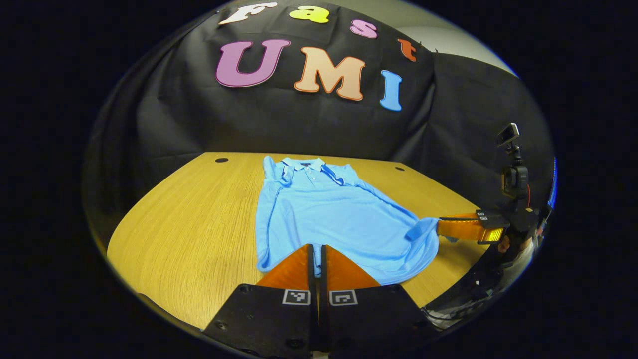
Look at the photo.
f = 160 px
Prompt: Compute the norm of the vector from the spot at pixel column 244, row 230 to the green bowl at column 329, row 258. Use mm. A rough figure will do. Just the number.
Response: Not in this picture.

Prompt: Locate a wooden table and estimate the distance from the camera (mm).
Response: column 189, row 219, 216 millimetres

